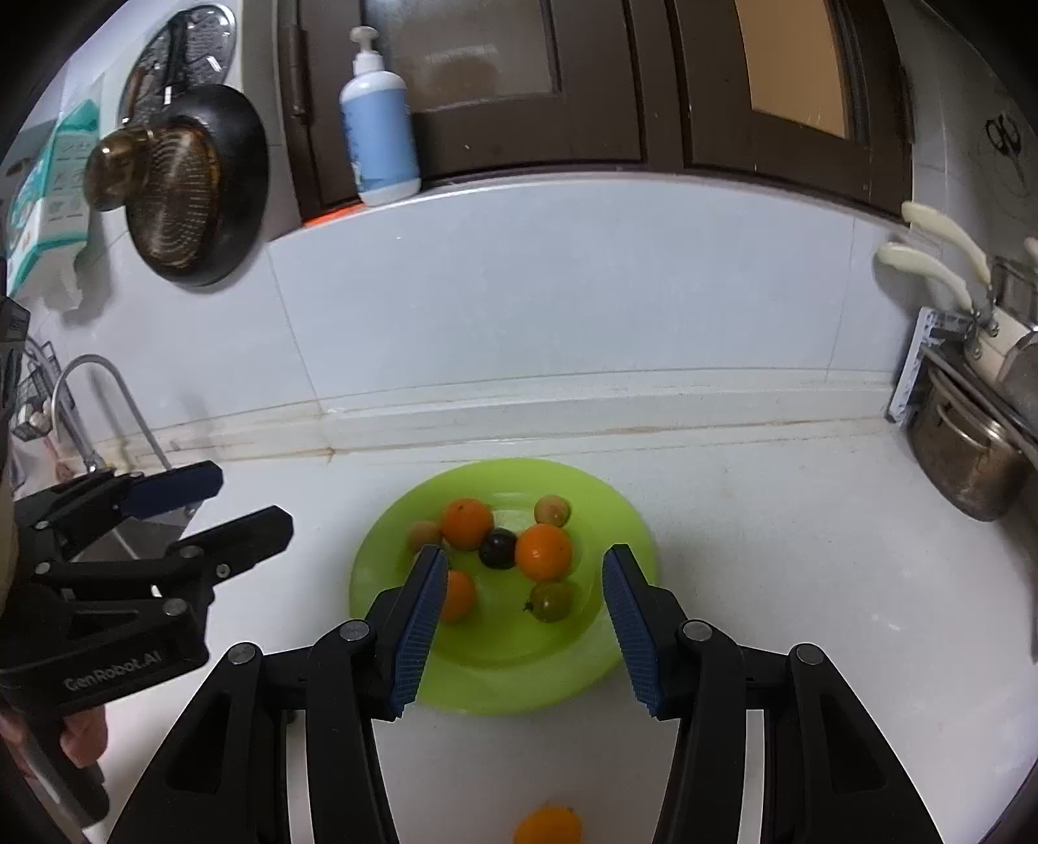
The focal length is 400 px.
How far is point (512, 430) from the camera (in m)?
0.40
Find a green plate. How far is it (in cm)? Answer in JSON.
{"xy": [499, 660], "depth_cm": 22.4}
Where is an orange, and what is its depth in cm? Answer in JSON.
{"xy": [542, 549], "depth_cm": 25.3}
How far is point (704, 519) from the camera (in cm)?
30.2
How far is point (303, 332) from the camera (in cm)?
35.1
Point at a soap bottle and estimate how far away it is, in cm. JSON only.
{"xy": [369, 141], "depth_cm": 24.6}
